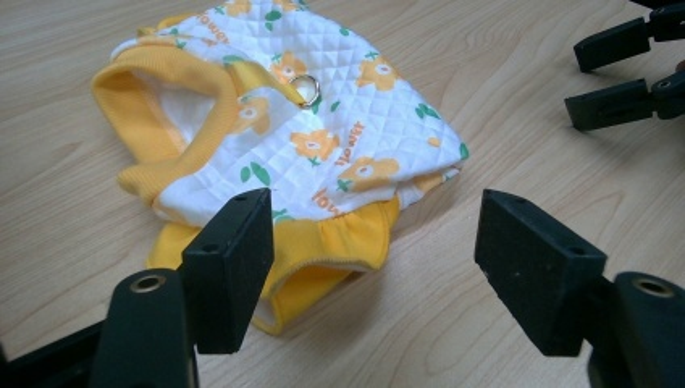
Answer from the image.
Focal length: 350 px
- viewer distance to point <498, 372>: 14.5 cm.
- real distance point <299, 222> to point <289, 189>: 3.3 cm.
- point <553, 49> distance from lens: 28.3 cm.
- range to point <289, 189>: 17.1 cm.
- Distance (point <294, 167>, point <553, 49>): 24.4 cm.
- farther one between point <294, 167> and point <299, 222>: Point <294, 167>.
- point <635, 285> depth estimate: 6.1 cm.
